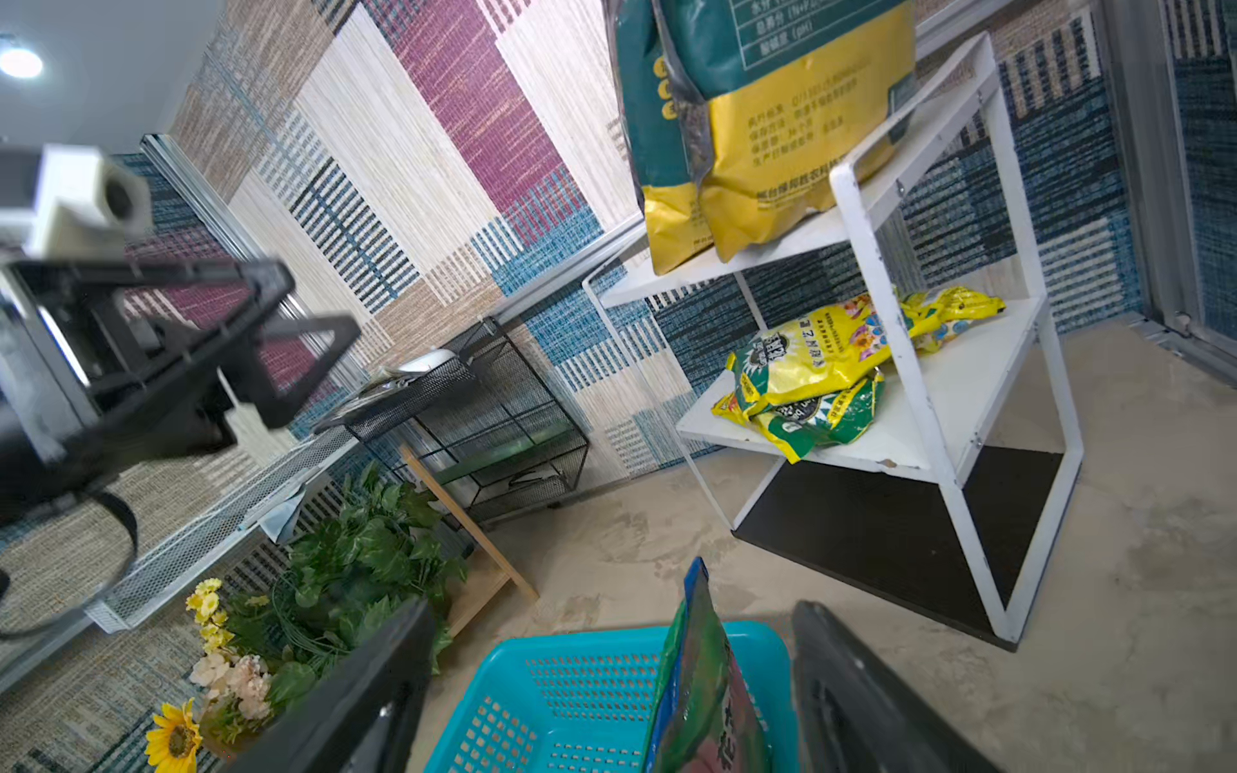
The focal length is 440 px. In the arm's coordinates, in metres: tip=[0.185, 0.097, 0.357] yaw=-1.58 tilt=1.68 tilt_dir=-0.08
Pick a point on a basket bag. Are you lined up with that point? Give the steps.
Basket bag: pixel (703, 697)
Where the gripper would land, going straight down: below the picture
Error right in the picture ≈ -0.033 m
Error up in the picture ≈ 0.089 m
Picture right, in the arm's axes = (cos(yaw), sin(yaw)) = (cos(-1.58), sin(-1.58)) = (-0.009, -1.000)
Picture up, in the arm's axes = (-sin(yaw), cos(yaw)) = (1.000, -0.009)
Move = error right × picture right + error up × picture up = -0.033 × (-0.009, -1.000) + 0.089 × (1.000, -0.009) = (0.089, 0.032) m
Target = tip + move = (0.185, 0.097) + (0.089, 0.032) = (0.274, 0.129) m
Distance to move = √(0.089² + 0.032²) = 0.095 m
Lined up (within 0.02 m)? 0.095 ≥ 0.02, so no
